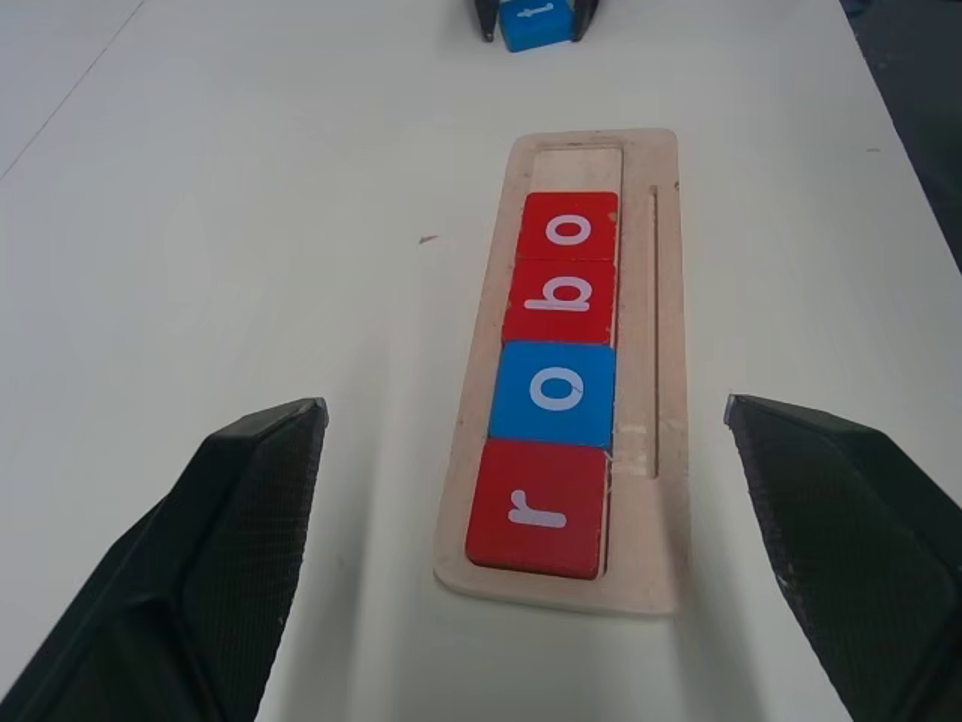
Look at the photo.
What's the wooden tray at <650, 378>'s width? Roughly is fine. About 5 centimeters
